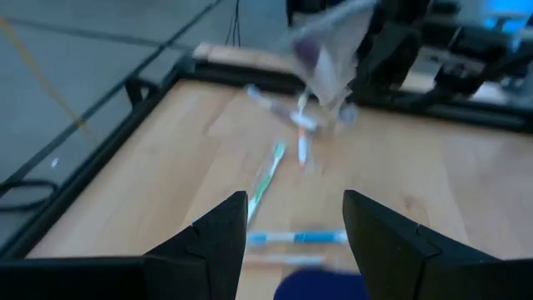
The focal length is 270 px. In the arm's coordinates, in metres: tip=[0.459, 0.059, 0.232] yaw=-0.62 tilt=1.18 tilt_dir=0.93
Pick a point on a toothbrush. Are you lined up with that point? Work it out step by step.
Toothbrush: pixel (280, 146)
Going straight down, the gripper lands: below the picture
Gap right in the picture ≈ 0.018 m
Gap up in the picture ≈ 0.278 m
Picture right, in the arm's axes = (cos(yaw), sin(yaw)) = (cos(-0.62), sin(-0.62)) = (0.814, -0.581)
Picture up, in the arm's axes = (-sin(yaw), cos(yaw)) = (0.581, 0.814)
Move = gap right × picture right + gap up × picture up = 0.018 × (0.814, -0.581) + 0.278 × (0.581, 0.814) = (0.176, 0.216) m
New position = tip + move = (0.459, 0.059) + (0.176, 0.216) = (0.635, 0.275) m
Length of the move = √(0.176² + 0.216²) = 0.279 m
Lined up (within 0.02 m)? 0.279 ≥ 0.02, so no
